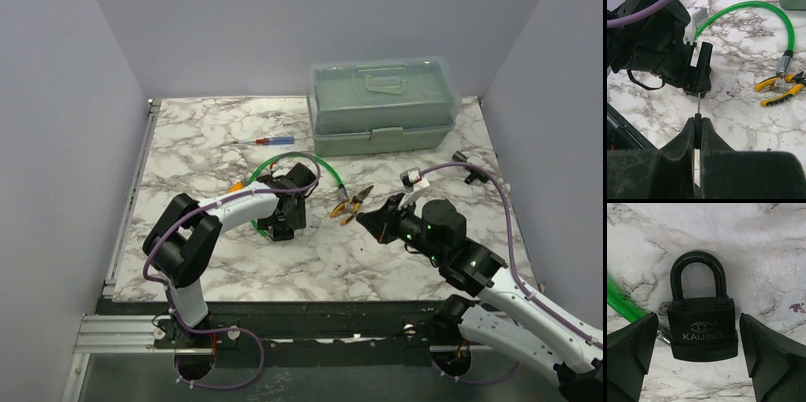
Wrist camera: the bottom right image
Laterally, the black padlock at (701, 329) lies away from the gripper tips by 0.3 cm right.
